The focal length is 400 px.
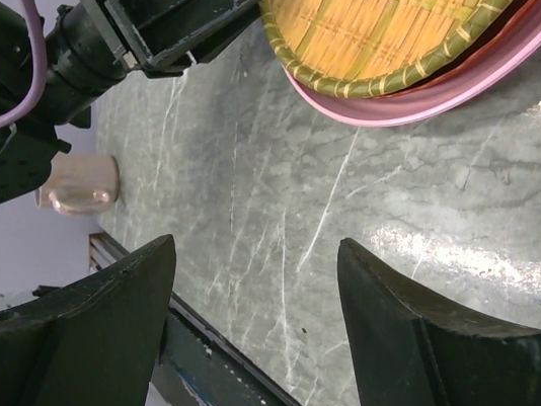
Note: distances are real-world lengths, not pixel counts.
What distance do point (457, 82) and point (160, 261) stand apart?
0.489ft

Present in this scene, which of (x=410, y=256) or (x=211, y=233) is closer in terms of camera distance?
(x=410, y=256)

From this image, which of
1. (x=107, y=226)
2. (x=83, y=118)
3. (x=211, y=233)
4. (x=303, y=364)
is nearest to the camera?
(x=303, y=364)

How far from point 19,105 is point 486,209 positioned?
298mm

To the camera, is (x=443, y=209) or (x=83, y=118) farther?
(x=83, y=118)

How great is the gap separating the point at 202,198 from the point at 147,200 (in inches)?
6.42

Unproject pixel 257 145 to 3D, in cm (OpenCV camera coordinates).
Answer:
(-1.1, -4.9, 33.6)

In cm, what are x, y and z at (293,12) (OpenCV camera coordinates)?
(1.5, -12.2, 25.2)

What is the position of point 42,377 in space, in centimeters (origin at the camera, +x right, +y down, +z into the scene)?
(-3.7, 2.8, 6.4)

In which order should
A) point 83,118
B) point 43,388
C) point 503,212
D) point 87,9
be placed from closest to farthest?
point 43,388, point 503,212, point 87,9, point 83,118

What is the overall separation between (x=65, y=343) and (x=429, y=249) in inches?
7.46

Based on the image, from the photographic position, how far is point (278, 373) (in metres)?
0.332

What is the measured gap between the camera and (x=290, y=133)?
302 mm

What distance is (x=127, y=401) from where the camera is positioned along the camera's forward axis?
0.332 ft

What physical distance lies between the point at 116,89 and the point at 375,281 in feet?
2.116

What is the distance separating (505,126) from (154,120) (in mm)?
432

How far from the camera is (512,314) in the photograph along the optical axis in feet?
0.602

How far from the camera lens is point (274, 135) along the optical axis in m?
0.318

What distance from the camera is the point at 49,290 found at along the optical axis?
52.3 centimetres

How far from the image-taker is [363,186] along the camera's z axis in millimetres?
249

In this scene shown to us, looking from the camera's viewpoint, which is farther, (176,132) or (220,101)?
(176,132)

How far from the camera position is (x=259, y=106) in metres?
0.330

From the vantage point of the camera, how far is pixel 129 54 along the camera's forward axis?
0.250 m
